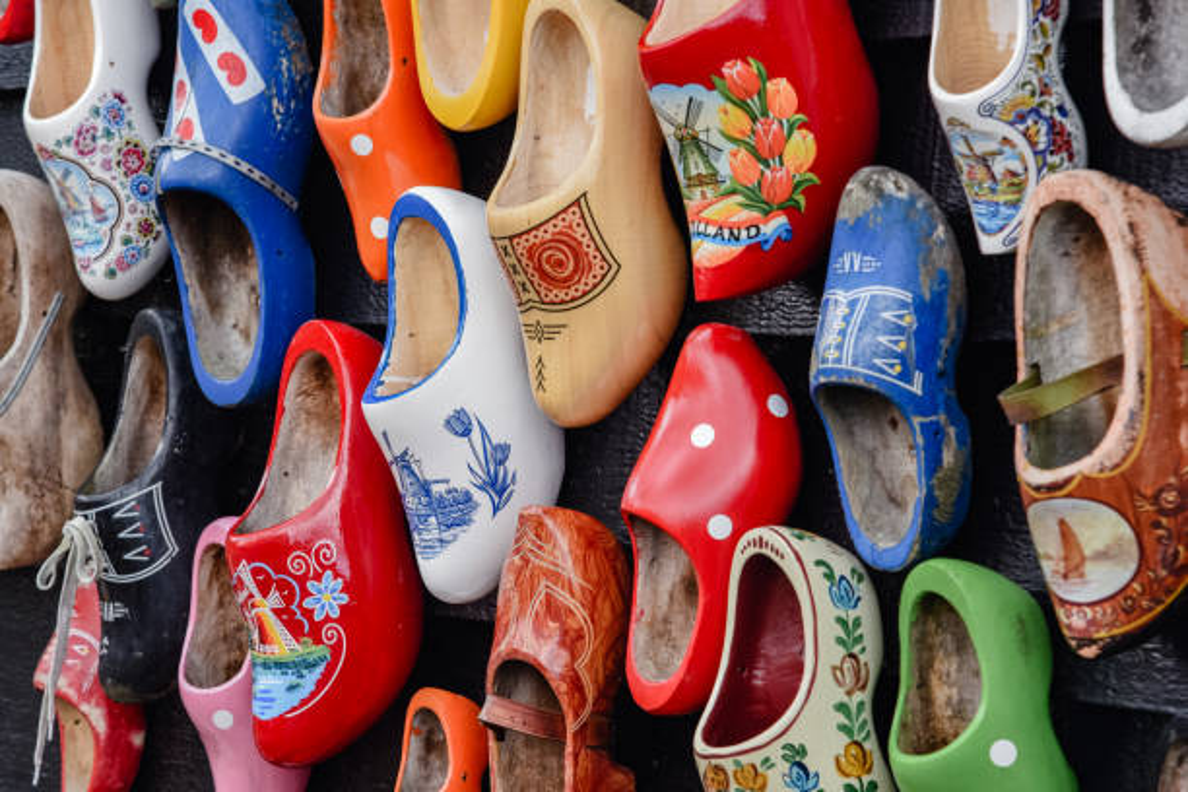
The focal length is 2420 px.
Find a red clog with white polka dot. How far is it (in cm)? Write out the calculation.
Pixel: (701, 511)
Opposite edges: (655, 713), (744, 332)
Apparent span = √((744 - 655)² + (713 - 332)²) = 391 px
Real span ≈ 24.0 cm
Distance = focal length · real span / apparent span = 2420 · 24.0 / 391 = 148.5 cm
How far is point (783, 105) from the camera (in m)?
1.43
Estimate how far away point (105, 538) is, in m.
1.77
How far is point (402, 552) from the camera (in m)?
1.68
